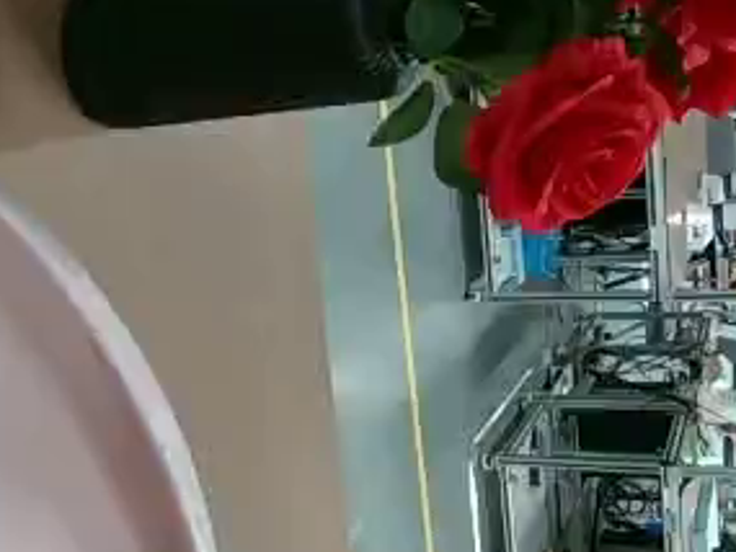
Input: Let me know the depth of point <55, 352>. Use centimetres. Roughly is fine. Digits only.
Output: 16
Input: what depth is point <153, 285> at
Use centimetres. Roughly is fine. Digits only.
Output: 65
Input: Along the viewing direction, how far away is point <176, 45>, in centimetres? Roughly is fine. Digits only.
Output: 54
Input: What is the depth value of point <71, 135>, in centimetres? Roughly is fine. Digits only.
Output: 58
